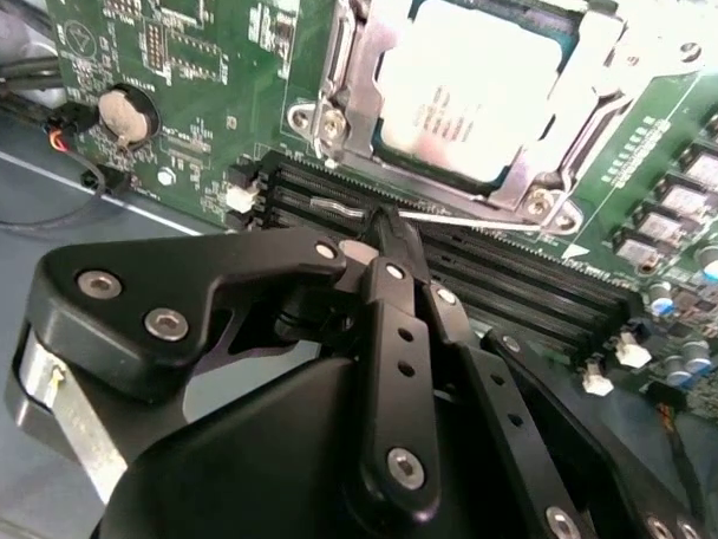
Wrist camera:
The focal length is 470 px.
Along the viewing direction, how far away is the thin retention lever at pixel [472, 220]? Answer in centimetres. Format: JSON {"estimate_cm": 16.2}
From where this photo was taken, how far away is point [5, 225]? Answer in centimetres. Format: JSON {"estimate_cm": 17.5}
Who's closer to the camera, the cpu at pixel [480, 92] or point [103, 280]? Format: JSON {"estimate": "point [103, 280]"}
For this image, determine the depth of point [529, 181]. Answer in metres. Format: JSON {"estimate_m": 0.144}
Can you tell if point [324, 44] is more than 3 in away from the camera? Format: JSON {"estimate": true}
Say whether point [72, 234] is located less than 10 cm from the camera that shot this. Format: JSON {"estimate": false}
